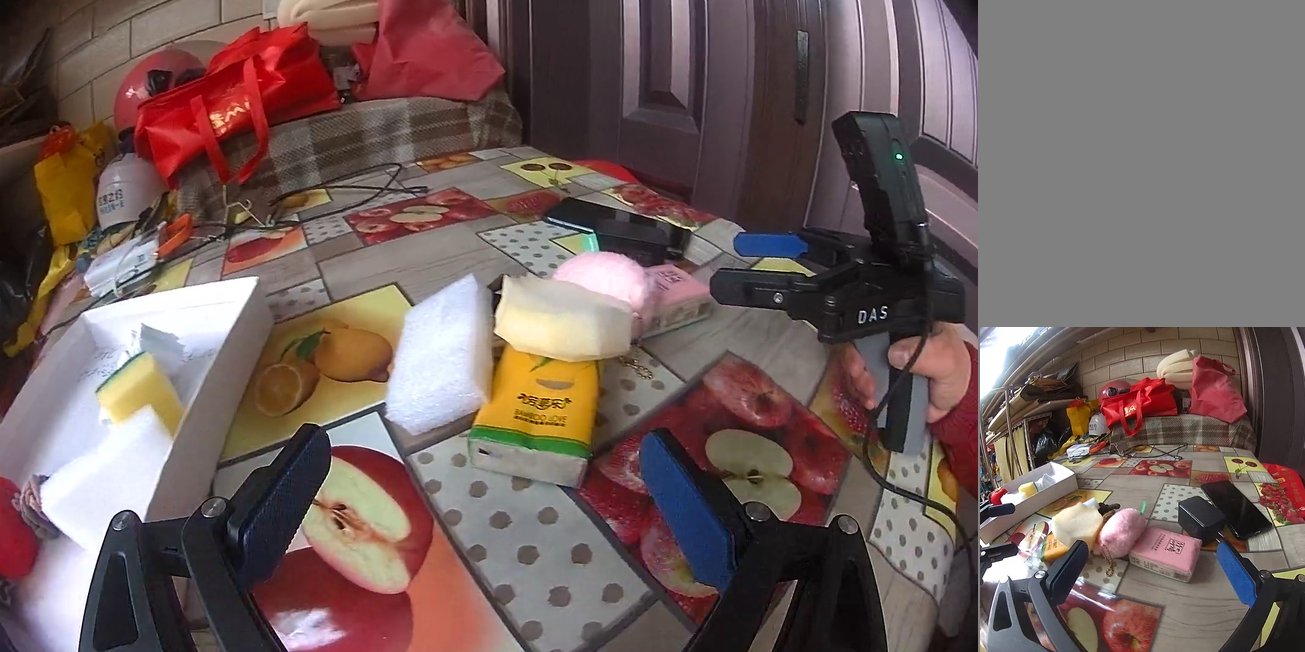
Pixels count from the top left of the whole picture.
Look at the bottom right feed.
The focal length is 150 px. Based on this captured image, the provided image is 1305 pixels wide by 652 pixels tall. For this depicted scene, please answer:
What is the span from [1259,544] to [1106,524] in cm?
20.6

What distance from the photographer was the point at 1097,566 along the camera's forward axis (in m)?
0.172

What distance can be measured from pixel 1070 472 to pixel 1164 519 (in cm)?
27.7

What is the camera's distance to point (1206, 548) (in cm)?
17.9

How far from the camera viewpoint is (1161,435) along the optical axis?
28.31 inches

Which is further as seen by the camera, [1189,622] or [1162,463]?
[1162,463]

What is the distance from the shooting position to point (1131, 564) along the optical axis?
0.565 ft

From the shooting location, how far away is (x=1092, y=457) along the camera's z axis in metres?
0.612

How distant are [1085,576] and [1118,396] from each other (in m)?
0.822

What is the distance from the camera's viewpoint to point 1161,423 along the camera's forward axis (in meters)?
0.692

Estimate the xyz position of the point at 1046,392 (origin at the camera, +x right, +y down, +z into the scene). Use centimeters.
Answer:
(-66.5, -66.3, 73.9)

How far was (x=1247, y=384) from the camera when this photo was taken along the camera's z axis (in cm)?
52.7

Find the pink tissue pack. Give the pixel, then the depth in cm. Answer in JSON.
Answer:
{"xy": [1166, 556], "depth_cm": 14.7}

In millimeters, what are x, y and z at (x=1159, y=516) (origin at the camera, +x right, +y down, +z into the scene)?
(27, 45, 248)

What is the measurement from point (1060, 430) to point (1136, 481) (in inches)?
40.38

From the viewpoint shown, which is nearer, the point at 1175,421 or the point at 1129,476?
the point at 1129,476

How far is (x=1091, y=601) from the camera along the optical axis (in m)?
0.128

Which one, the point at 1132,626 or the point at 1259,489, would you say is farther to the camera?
the point at 1259,489
